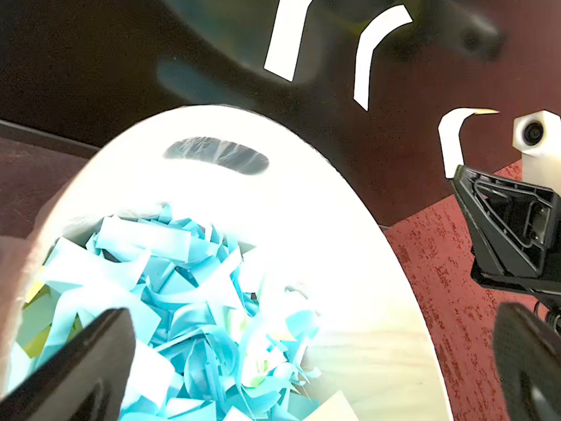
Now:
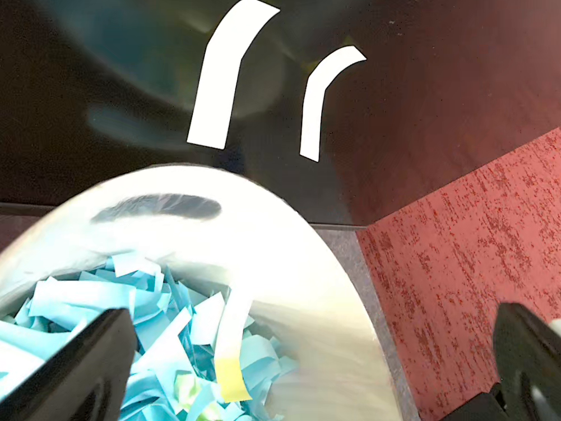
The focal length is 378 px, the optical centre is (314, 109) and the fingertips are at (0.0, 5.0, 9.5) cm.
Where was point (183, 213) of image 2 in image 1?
[235, 166]
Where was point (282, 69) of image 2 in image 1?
[333, 36]
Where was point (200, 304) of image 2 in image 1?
[248, 252]
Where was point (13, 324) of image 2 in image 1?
[84, 250]
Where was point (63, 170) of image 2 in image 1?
[130, 117]
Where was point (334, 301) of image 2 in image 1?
[375, 272]
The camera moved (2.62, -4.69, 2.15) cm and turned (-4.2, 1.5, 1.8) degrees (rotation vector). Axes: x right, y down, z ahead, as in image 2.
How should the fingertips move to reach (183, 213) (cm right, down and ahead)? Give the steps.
Same point in image 1: (235, 166)
Lens distortion: small
With the camera's turn undone = (235, 166) rotated by (4.2, -1.5, -1.8) degrees = (227, 141)
Disparity in y = 141 - 213 = -72 px
Pixels from centre = 141 - 109 = 32 px
Depth = (focal length × move down - pixels from centre × move ahead) / disparity = (378 × (-4.69) - 32 × 2.15) / (-72) = (-1772.82 - 68.8) / (-72) = -1841.62 / (-72) = 25.6 cm
Right of the camera ≈ -8.9 cm
Down from the camera ≈ 6.6 cm
From the fingertips = (right, down, depth) - fingertips = (-8.9, 6.6, 25.6) - (0.0, 5.0, 9.5) = (-8.9, 1.6, 16.1) cm
Between the fingers? no
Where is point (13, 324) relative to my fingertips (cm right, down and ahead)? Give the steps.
Same point in image 1: (84, 250)
Lens distortion: small
With the camera's turn undone = (84, 250) rotated by (4.2, -1.5, -1.8) degrees = (80, 228)
Disparity in y = 228 - 324 = -96 px
Pixels from centre = 228 - 109 = 119 px
Depth = (focal length × move down - pixels from centre × move ahead) / disparity = (378 × (-4.69) - 119 × 2.15) / (-96) = (-1772.82 - 255.85) / (-96) = -2028.67 / (-96) = 21.1 cm
Right of the camera ≈ -16.9 cm
Down from the camera ≈ 11.3 cm
From the fingertips = (right, down, depth) - fingertips = (-16.9, 11.3, 21.1) - (0.0, 5.0, 9.5) = (-16.9, 6.3, 11.6) cm
Between the fingers? no
